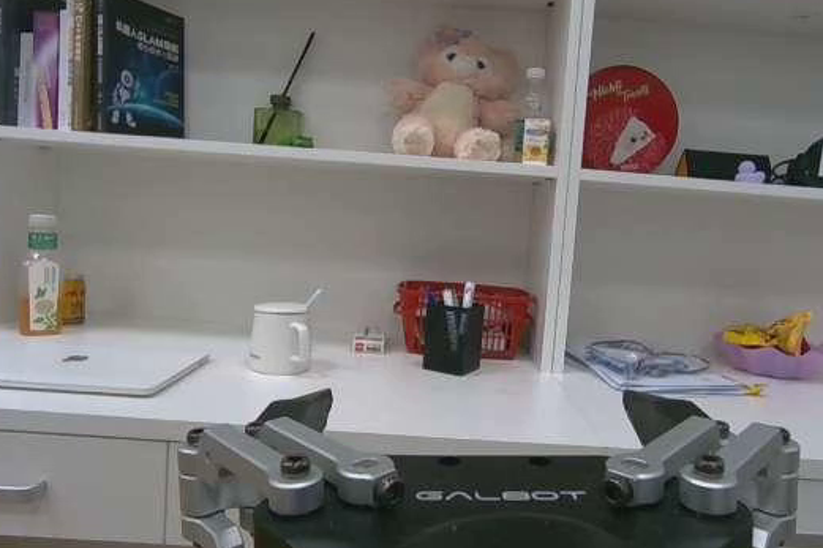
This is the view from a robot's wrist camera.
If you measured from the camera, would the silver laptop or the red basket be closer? The silver laptop.
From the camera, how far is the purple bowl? About 109.2 cm.
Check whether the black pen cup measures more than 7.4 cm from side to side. Yes.
